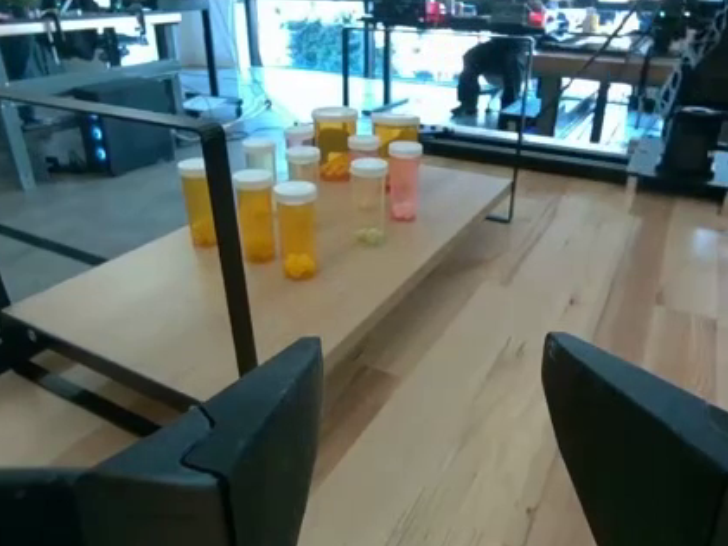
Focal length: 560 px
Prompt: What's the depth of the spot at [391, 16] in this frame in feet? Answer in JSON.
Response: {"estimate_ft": 10.9}

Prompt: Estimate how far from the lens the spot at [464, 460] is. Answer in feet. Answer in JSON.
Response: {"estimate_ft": 1.0}

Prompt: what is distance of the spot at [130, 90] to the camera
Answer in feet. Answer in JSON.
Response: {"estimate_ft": 11.0}

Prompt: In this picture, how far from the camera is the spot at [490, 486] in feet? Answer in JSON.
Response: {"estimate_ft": 0.9}

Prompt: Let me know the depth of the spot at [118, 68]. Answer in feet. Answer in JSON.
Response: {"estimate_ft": 11.3}

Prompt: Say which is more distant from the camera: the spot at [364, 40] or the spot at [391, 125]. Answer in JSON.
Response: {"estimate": "spot at [364, 40]"}

